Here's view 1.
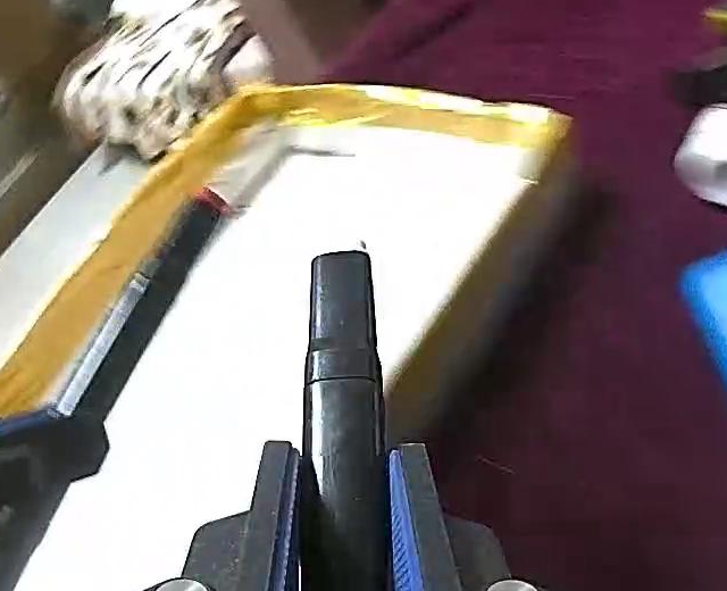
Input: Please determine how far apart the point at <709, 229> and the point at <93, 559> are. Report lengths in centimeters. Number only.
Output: 26.9
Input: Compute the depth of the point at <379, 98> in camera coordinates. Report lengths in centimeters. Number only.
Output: 31.2
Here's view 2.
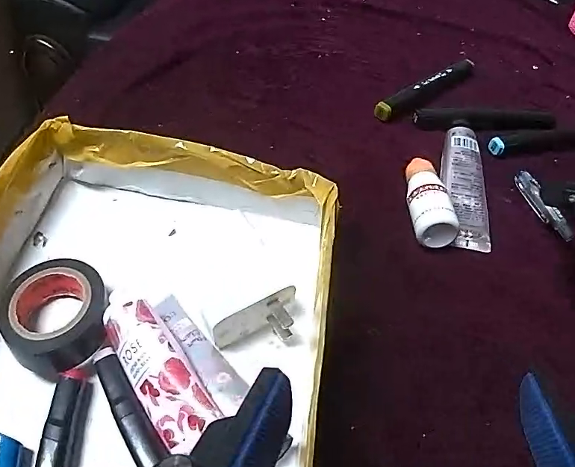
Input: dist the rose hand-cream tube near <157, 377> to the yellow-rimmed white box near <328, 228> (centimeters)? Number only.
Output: 10.7
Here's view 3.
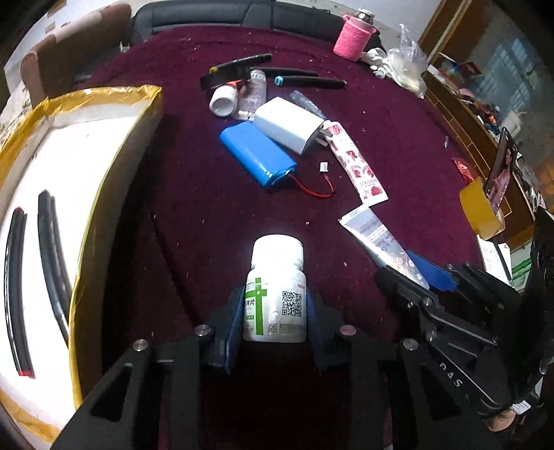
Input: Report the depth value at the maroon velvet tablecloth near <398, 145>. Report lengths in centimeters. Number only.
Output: 25.3
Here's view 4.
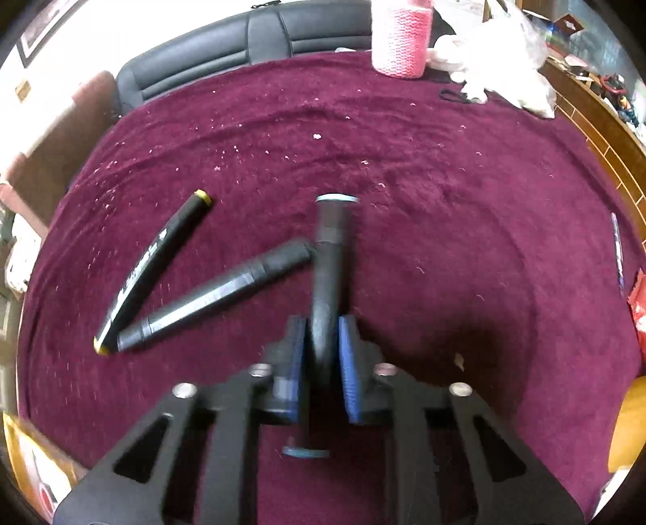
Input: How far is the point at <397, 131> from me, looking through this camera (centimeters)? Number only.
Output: 19.5
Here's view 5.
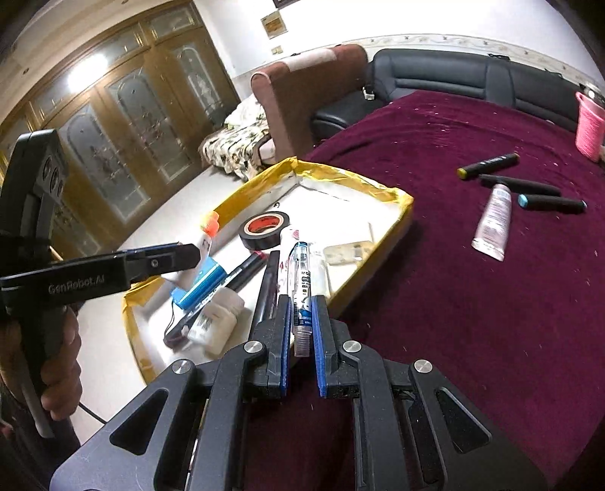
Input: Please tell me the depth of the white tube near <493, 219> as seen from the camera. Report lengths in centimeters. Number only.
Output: 17.9
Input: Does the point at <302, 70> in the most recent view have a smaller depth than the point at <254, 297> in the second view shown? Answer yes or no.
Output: No.
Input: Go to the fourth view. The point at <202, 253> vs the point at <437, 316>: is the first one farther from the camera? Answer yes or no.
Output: Yes.
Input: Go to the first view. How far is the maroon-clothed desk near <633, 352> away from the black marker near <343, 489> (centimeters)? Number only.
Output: 13.5
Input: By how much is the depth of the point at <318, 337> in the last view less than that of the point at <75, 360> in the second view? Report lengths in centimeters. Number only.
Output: 10.5
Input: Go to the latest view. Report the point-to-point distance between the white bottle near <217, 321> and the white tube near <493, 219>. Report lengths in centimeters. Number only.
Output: 28.4
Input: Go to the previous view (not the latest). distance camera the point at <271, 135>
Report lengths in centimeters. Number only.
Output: 20.6
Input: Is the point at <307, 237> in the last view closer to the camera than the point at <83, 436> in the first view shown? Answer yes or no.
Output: No.
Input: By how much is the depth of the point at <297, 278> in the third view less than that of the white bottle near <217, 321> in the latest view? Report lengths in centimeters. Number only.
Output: 6.8
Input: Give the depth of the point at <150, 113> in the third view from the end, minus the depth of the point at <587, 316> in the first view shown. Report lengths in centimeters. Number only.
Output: -10.0
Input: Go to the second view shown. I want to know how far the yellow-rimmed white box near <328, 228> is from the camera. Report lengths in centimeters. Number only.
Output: 22.4
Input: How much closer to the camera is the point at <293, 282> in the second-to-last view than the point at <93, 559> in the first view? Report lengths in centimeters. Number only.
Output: 11.6
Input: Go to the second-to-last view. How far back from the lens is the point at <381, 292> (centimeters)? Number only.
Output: 13.1
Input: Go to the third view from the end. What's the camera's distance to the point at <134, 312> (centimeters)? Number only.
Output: 10.3
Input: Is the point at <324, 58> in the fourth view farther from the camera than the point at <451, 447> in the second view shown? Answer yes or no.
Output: Yes.
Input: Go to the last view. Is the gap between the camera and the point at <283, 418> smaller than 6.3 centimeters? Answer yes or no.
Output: No.
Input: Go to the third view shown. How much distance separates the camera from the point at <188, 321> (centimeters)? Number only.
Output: 11.0
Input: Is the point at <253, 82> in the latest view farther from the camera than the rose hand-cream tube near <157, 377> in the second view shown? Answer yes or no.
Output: Yes.
